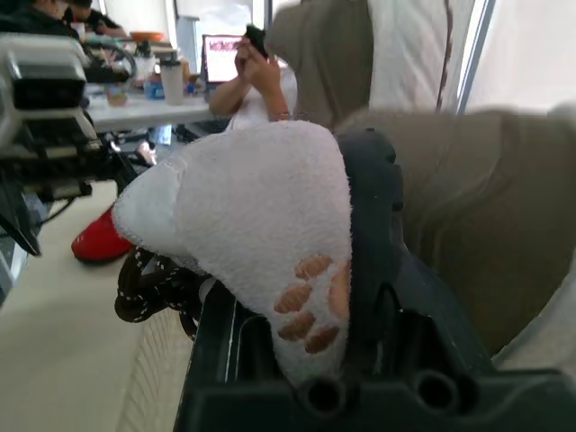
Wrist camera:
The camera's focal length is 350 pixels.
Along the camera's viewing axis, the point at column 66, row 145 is 216 millimeters out.
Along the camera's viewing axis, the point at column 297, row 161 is 60 millimeters out.
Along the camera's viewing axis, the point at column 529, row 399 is 48 millimeters out.
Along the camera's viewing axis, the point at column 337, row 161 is 62 millimeters out.
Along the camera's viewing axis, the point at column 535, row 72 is 813 millimeters out.
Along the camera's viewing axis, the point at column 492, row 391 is 49 millimeters out.
